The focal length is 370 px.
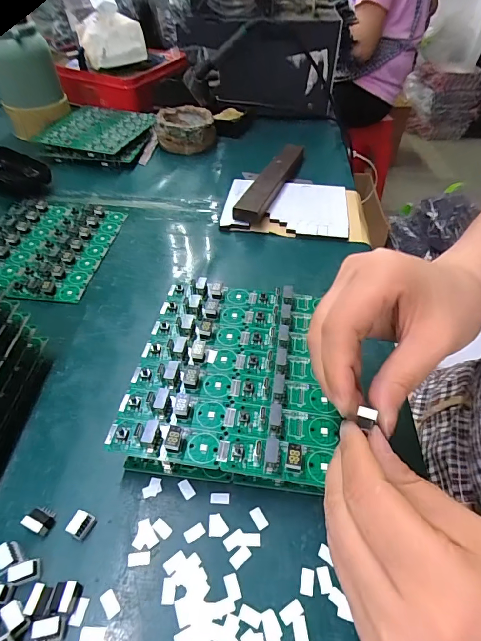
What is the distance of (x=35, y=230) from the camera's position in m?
0.40

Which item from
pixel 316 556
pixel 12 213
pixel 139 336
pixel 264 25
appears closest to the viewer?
pixel 316 556

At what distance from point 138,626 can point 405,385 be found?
0.17m

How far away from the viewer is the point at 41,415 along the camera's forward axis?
0.854 ft

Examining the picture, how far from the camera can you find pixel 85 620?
185 mm

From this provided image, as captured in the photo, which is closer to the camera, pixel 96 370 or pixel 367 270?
pixel 367 270

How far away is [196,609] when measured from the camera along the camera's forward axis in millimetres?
188

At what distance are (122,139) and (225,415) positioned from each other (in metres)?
0.44

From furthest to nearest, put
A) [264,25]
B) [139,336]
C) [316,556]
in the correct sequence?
[264,25] → [139,336] → [316,556]

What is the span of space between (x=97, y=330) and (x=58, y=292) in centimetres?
6.0

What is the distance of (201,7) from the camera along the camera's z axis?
0.54 metres

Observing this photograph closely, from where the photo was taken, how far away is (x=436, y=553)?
0.12m

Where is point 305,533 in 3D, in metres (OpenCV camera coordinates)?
(0.037, 0.120, 0.212)

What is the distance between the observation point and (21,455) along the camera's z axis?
0.792 ft

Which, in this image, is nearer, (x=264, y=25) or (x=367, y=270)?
(x=367, y=270)

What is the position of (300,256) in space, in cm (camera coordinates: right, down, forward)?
(6.3, -6.7, 39.1)

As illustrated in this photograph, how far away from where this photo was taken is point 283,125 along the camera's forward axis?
0.63 meters

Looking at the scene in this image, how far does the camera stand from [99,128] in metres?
0.54

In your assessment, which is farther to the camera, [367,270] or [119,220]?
[119,220]

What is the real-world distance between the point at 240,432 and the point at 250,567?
0.07 m

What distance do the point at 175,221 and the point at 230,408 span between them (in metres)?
0.27

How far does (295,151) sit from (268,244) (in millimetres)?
201

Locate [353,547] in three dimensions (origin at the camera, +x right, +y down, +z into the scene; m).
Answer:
(0.042, 0.083, 0.137)
